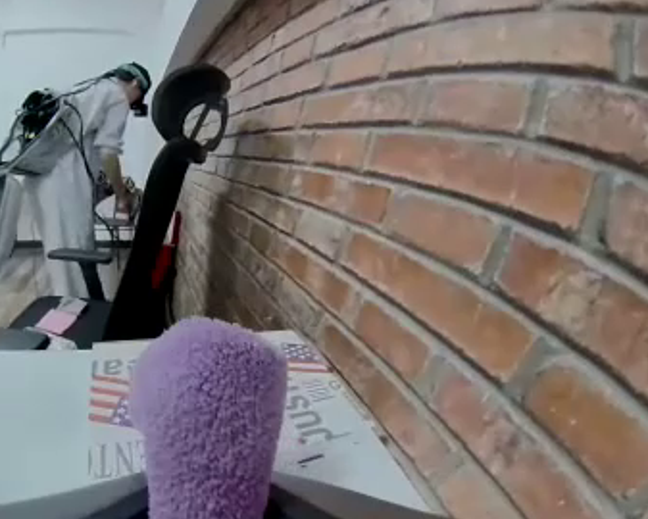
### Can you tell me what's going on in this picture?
A fuzzy purple object is held in front of a white table with printed lettering beside a brick wall, while someone in pale clothes and a dark cap works in the background near a black chair.

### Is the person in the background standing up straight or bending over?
The person is bending forward with their head down.

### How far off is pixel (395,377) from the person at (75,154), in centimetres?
Approximately 129.7 cm

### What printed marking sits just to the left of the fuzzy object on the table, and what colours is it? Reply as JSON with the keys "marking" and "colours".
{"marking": "flag with stars and stripes", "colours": ["red", "white", "blue"]}

